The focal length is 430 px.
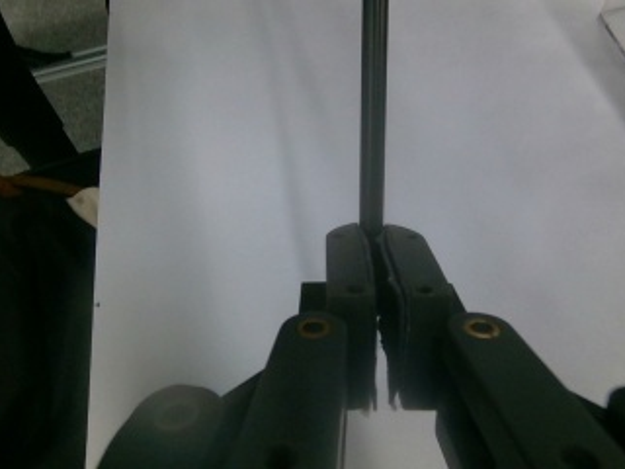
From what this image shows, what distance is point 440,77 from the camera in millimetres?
234

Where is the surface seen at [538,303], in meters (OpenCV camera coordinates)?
(0.096, 0.030, 0.176)

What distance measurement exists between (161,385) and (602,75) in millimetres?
270

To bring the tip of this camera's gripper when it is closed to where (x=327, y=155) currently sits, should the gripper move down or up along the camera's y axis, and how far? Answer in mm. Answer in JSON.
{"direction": "up", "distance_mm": 47}

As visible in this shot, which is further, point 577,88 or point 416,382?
point 577,88

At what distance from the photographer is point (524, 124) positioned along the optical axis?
0.215 m

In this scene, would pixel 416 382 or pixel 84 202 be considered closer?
pixel 416 382

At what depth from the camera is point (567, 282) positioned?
0.178 metres

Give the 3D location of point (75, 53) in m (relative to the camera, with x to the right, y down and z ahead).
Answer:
(-0.696, -0.532, 1.275)

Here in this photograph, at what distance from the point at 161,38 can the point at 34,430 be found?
238mm

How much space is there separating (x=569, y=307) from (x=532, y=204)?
0.050 metres

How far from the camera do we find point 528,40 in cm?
23.8

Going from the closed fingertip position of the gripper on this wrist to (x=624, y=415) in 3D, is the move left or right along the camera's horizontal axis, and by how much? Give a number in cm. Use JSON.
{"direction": "right", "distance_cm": 2.3}

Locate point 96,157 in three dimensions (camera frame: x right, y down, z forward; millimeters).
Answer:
(-227, -81, 457)

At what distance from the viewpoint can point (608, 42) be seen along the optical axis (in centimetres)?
23.1

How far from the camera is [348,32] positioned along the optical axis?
0.844ft

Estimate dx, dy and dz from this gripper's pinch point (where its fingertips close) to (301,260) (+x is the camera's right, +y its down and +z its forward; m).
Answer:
(-0.019, 0.006, 0.086)

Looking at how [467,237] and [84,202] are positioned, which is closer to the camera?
[467,237]

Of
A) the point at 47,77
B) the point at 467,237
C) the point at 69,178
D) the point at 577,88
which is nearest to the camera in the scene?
the point at 467,237

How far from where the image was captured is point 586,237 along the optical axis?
185 millimetres

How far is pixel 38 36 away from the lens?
4.526 feet

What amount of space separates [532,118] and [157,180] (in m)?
0.199

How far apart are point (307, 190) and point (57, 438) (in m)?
0.188

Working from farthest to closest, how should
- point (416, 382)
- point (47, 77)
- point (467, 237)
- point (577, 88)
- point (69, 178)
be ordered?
1. point (47, 77)
2. point (69, 178)
3. point (577, 88)
4. point (467, 237)
5. point (416, 382)

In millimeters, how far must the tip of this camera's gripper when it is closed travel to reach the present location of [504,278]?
100

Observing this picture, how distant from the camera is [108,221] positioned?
8.59 inches

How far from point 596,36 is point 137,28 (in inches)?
11.09
